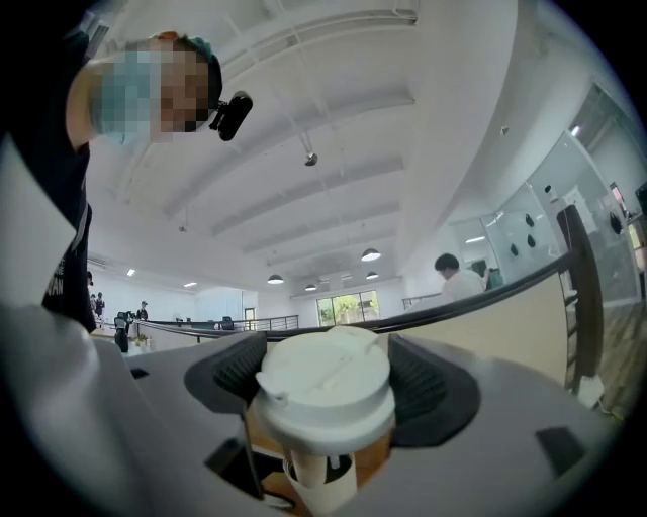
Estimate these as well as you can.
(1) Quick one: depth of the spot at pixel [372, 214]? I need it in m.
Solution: 4.179 m
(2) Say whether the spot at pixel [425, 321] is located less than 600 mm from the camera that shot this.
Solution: yes
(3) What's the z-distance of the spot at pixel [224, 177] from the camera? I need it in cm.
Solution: 249.0 cm
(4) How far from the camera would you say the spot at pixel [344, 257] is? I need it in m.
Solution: 6.004 m
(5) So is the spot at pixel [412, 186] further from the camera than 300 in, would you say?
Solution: no
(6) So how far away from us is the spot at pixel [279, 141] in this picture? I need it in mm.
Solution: 2084 mm
